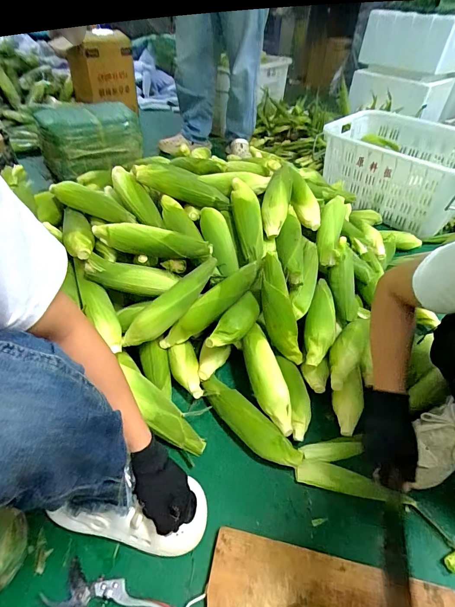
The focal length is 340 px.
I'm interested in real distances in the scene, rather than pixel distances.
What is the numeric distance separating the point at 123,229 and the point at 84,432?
56.9cm

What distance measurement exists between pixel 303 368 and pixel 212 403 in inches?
8.82

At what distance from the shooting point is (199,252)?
2.400ft

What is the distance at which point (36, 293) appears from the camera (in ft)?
0.99

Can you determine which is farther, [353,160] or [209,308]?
[353,160]

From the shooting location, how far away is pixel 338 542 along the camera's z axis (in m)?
0.56

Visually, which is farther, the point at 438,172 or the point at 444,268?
the point at 438,172

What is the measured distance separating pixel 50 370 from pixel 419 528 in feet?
2.27

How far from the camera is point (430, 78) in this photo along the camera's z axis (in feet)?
6.66

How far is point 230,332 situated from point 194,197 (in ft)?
1.13

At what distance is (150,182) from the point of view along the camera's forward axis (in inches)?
32.61

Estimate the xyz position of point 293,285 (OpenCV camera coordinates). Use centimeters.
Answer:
(15.4, -4.1, 77.9)

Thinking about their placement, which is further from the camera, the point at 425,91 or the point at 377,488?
the point at 425,91

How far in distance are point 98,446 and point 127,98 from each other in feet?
7.85

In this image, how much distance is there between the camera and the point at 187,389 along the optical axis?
713 mm

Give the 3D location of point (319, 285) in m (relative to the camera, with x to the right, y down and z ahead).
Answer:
(0.237, -0.047, 0.866)

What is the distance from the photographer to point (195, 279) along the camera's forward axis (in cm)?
72.9

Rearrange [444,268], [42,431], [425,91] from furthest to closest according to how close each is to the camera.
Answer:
[425,91]
[444,268]
[42,431]

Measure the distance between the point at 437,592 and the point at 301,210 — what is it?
793mm

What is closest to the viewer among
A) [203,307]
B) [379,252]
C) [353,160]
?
[203,307]

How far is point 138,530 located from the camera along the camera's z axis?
0.50m

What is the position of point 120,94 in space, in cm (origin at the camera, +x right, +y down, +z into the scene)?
(-66.3, -129.2, 208.2)

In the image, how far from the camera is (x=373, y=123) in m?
1.53
